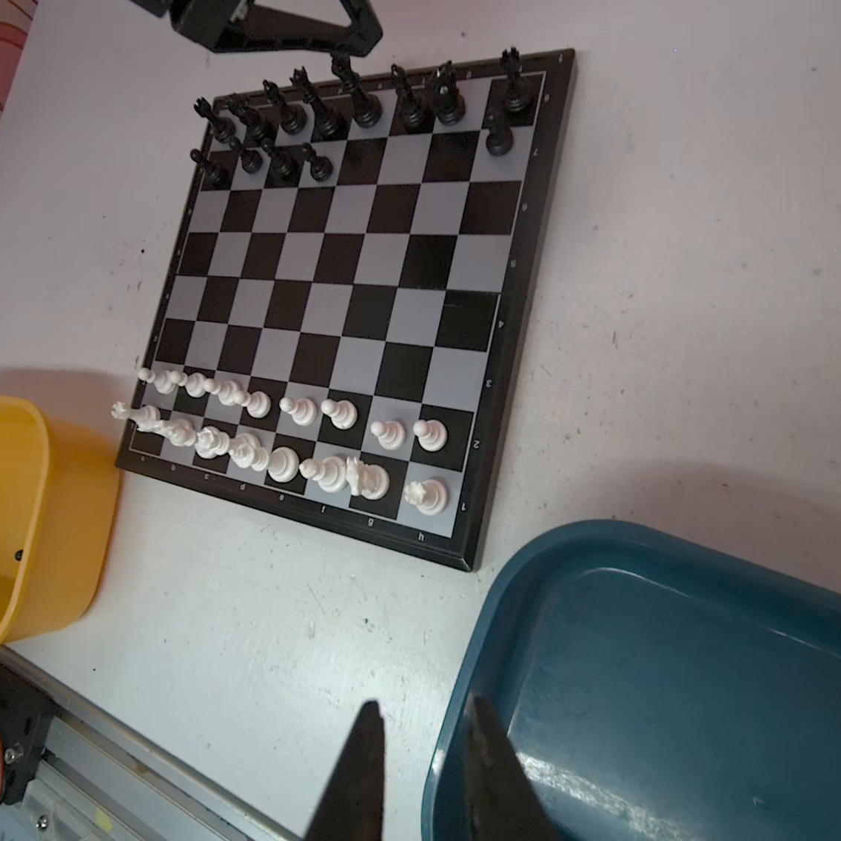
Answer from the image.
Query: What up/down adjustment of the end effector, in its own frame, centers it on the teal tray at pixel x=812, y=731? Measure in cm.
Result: Go 10.5 centimetres down.
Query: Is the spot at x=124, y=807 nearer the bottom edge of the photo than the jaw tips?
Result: Yes.
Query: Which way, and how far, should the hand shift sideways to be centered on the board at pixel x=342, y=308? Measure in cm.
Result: Should be 4.5 centimetres left.
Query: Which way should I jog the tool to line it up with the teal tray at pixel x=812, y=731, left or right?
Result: right
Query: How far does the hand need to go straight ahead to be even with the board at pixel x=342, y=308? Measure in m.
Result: Estimated 0.257 metres.
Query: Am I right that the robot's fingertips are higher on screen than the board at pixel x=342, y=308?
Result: No.
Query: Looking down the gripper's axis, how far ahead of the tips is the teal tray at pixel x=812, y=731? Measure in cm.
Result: The teal tray at pixel x=812, y=731 is 7.0 centimetres ahead.
